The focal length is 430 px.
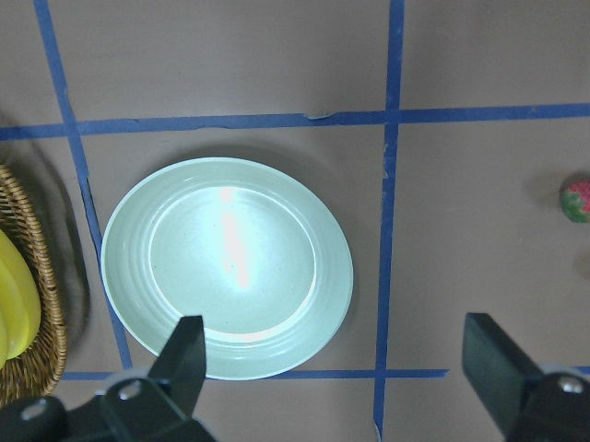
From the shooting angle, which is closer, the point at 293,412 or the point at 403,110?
the point at 403,110

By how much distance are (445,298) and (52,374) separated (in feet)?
1.12

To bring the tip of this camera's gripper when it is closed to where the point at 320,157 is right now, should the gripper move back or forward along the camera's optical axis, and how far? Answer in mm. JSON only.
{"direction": "forward", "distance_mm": 164}

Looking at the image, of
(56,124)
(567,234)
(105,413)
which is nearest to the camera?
(105,413)

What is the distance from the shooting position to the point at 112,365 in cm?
40.5

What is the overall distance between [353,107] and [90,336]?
0.31 m

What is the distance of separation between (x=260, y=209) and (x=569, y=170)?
0.771 ft

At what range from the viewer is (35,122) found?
31.9cm

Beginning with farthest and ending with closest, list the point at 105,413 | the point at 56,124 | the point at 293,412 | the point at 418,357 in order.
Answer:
the point at 293,412 > the point at 418,357 > the point at 56,124 > the point at 105,413

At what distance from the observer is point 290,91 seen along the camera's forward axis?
30.6cm

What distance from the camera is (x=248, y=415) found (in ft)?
1.40

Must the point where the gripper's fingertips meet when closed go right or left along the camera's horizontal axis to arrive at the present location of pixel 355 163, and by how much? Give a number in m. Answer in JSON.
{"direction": "right", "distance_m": 0.029}

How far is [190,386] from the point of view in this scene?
125 mm

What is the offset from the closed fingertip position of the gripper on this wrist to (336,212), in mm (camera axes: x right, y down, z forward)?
(16, -45, 180)

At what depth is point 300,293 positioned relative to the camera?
0.36 m

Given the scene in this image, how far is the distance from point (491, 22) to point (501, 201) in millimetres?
129

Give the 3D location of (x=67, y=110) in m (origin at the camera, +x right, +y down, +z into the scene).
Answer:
(-0.172, -0.080, 0.315)

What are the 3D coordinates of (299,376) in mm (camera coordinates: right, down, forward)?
(-3, 146, 404)

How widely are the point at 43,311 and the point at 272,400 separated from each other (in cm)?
21.9

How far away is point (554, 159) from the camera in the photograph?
319 millimetres

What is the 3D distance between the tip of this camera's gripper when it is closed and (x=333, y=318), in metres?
0.20

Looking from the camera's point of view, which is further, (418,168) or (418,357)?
(418,357)

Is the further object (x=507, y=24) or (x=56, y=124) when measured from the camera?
(x=56, y=124)

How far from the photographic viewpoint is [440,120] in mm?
311

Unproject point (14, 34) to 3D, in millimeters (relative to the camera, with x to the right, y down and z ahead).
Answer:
(-199, -129, 296)

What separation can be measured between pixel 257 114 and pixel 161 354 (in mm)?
226

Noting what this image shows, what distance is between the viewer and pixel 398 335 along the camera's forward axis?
38.3cm
